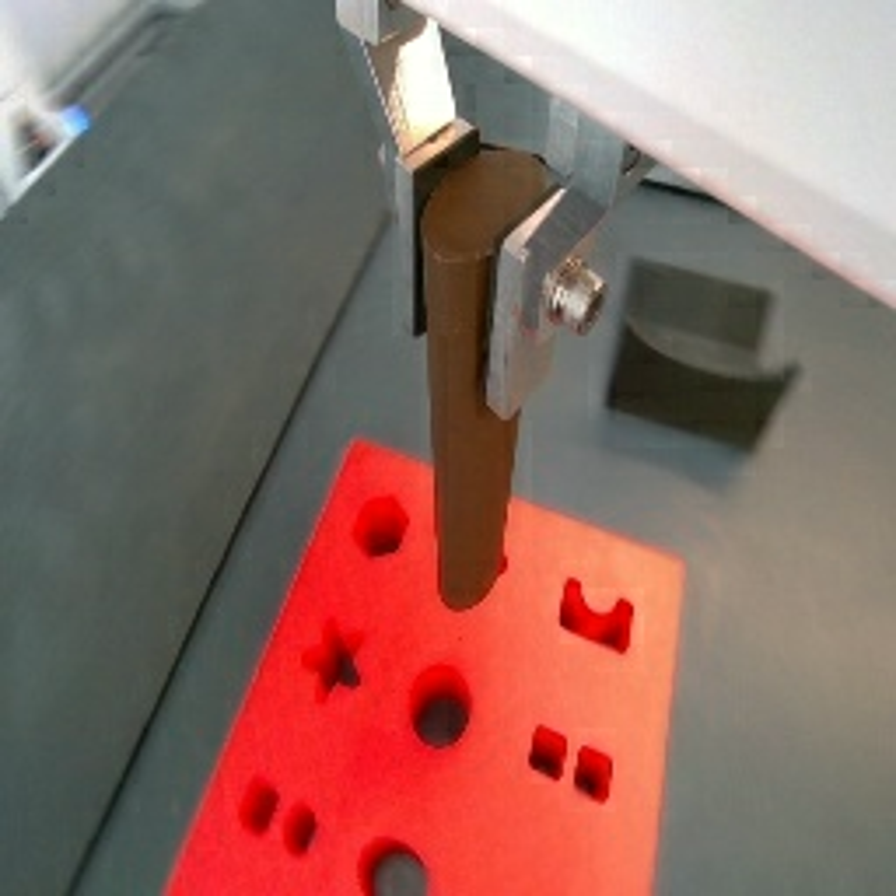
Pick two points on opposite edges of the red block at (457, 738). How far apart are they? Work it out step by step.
Physical span ~ 22.7 cm
Edges: (262, 665), (658, 813)
Span in the image = sqrt((658 - 262)**2 + (813 - 665)**2) = 423 px
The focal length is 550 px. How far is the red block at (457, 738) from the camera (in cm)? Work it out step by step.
Depth = focal length * physical span / span in the image = 550 * 22.7 / 423 = 29.5 cm
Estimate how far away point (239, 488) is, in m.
0.421
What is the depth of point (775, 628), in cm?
36.9
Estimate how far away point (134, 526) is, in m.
0.365
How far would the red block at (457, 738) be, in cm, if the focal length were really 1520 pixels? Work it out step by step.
Depth = focal length * physical span / span in the image = 1520 * 22.7 / 423 = 81.6 cm
